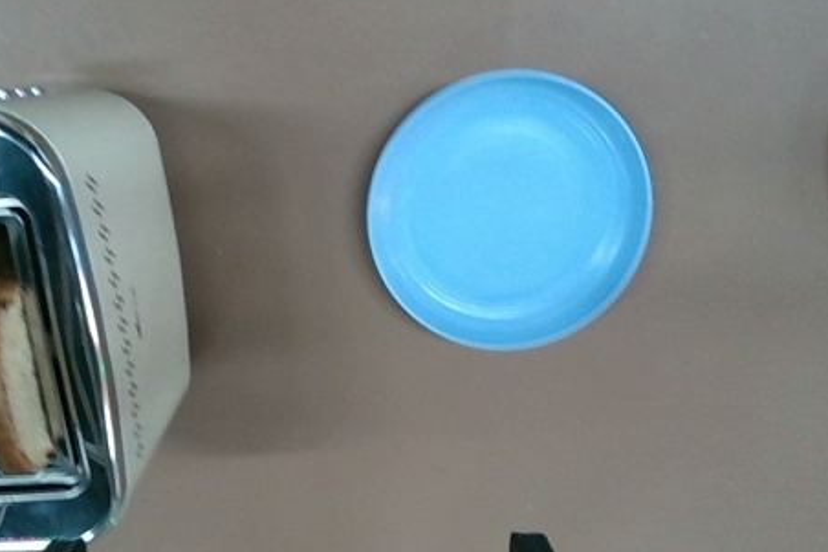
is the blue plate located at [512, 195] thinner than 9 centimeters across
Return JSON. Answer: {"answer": false}
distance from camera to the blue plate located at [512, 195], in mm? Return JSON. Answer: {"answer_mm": 511}
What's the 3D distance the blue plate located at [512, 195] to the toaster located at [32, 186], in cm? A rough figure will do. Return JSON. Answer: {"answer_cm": 32}
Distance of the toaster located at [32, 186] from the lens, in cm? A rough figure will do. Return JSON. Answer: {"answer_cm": 34}
